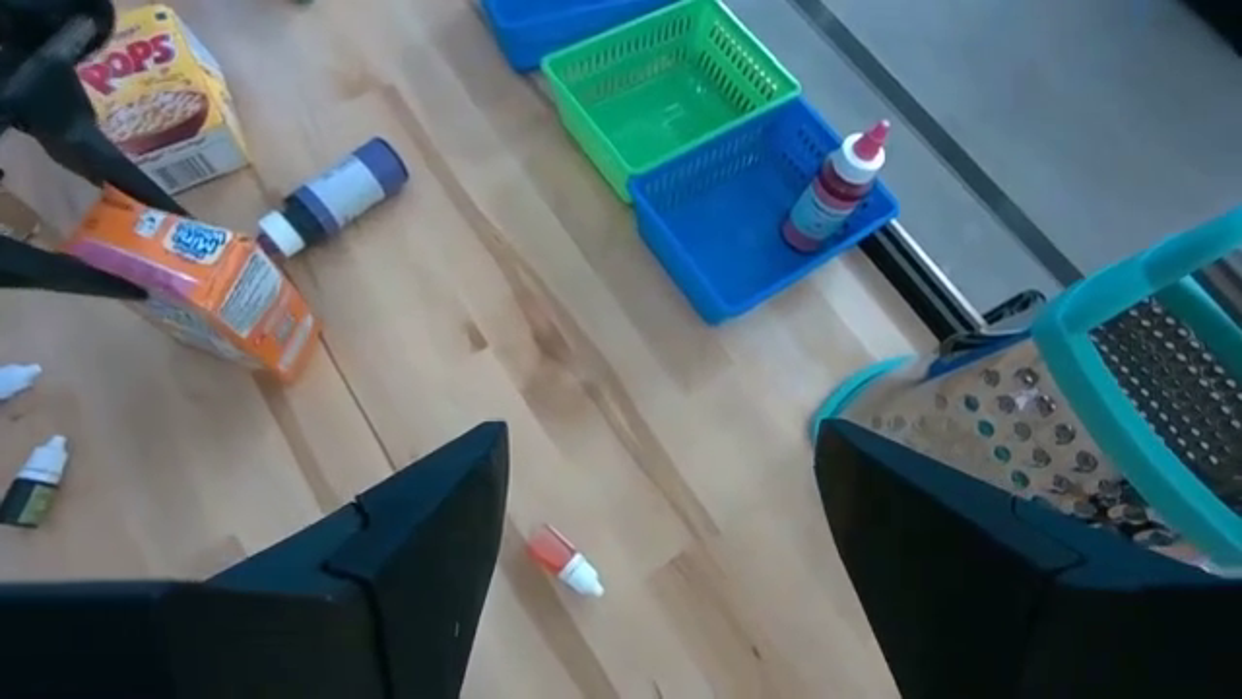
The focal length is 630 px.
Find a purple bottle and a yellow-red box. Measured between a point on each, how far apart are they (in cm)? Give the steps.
Purple bottle: at (342, 191), depth ≈ 39.8 cm
Yellow-red box: at (167, 88), depth ≈ 39.7 cm
Gap in the image plane ≈ 12.9 cm
Depth gap = 39.8 - 39.7 = 0.1 cm
Total distance = √(gap in the image plane² + depth gap²) = √(12.9² + 0.1²) = 12.9 cm
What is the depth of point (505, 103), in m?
0.478
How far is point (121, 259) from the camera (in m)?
0.265
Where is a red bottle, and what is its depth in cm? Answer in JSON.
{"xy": [837, 185], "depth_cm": 39.0}
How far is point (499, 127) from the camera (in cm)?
46.9
